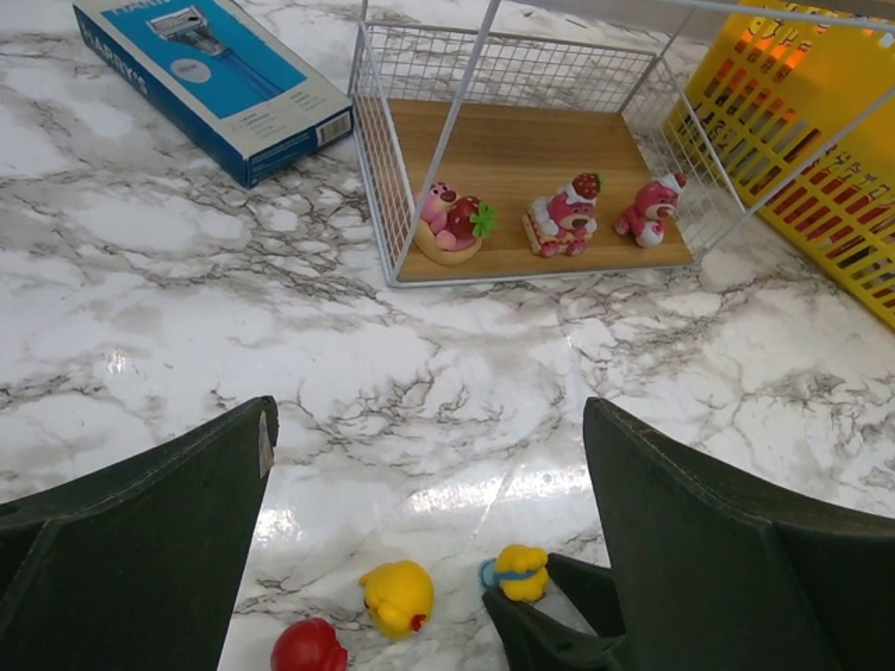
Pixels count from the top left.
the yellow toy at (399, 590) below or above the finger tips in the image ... below
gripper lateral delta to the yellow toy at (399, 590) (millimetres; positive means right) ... -20
